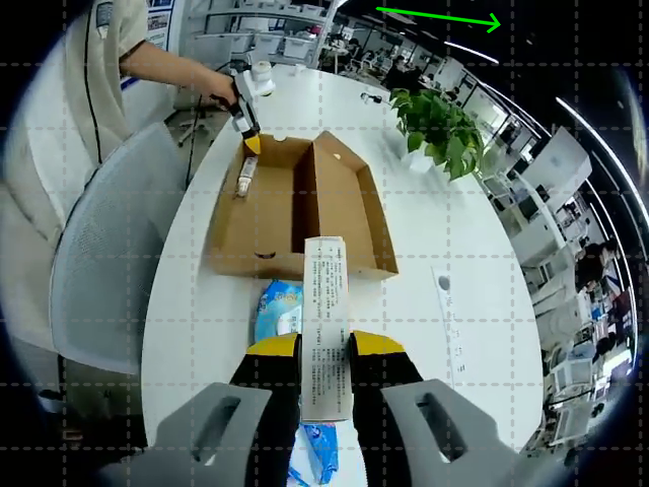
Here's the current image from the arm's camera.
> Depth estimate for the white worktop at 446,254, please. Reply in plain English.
About 504 mm.
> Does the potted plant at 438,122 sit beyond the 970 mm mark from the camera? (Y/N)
N.
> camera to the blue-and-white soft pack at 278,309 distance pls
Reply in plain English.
That's 280 mm.
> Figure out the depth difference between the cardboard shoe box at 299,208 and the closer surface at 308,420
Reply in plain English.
About 354 mm further away.
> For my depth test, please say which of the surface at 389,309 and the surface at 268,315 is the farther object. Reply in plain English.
The surface at 389,309 sits farther back.
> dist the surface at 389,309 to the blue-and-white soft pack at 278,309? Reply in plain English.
About 210 mm, straight-line.
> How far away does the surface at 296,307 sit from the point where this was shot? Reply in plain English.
That's 289 mm.
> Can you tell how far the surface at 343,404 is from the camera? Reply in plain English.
It's about 88 mm away.
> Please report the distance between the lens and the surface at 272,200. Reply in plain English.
The depth is 430 mm.
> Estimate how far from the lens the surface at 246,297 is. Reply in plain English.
It's 313 mm away.
